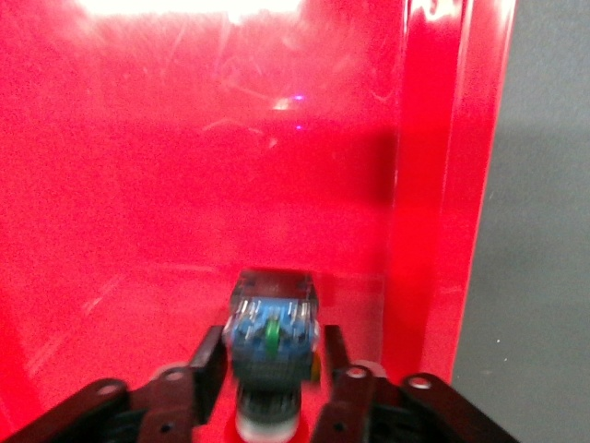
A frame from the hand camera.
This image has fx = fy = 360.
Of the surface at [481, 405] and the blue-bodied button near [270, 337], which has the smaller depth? The blue-bodied button near [270, 337]
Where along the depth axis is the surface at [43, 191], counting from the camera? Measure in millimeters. 158 millimeters
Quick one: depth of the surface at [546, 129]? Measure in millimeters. 141 millimeters
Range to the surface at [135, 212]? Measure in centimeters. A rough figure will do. 16 centimeters
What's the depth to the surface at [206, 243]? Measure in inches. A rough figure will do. 6 inches
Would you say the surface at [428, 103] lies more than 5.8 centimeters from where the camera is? Yes
